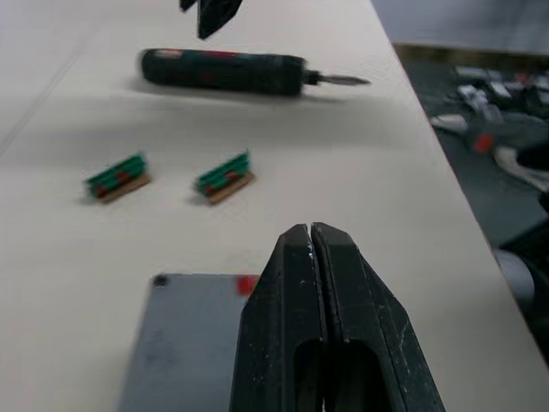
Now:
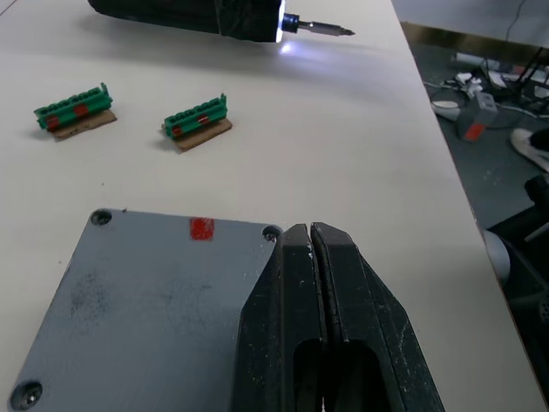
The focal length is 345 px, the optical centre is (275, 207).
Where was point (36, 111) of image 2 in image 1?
[85, 181]
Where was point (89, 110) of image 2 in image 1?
[129, 175]
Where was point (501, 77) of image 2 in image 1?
[504, 86]
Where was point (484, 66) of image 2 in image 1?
[486, 77]
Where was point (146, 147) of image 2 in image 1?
[181, 204]
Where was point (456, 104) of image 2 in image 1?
[461, 118]
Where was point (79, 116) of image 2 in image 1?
[121, 181]
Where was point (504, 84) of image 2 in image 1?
[508, 93]
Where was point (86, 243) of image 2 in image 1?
[153, 306]
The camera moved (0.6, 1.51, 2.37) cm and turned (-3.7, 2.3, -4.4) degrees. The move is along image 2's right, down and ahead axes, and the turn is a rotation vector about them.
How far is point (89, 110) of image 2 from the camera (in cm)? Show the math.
In image 1: (129, 175)
Lens distortion: small
Without the rotation = (129, 175) rotated by (3.7, -2.3, 4.4) degrees = (115, 140)
Shift in y = 140 - 110 = 30 px
Pixels from centre = 140 - 207 = -67 px
Depth = (focal length * move down - pixels from centre * move ahead) / shift = (345 * 1.51 - (-67) * 2.37) / 30 = (520.95 - (-158.79)) / 30 = 679.74 / 30 = 22.7 cm
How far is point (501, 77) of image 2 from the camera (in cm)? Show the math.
In image 1: (504, 86)
Lens distortion: small
Without the rotation = (504, 86) rotated by (3.7, -2.3, 4.4) degrees = (499, 82)
Shift in y = 82 - 77 = 5 px, too small to triangulate
Depth ≈ 143.0 cm
